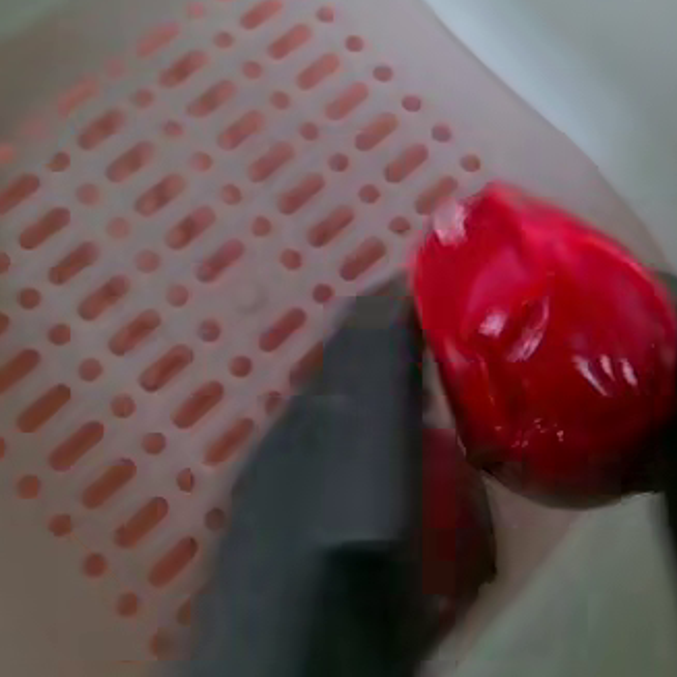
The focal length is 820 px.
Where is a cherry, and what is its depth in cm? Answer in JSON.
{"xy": [543, 338], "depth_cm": 7.1}
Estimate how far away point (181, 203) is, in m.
0.15
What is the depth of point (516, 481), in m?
0.08
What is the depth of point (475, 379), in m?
0.07
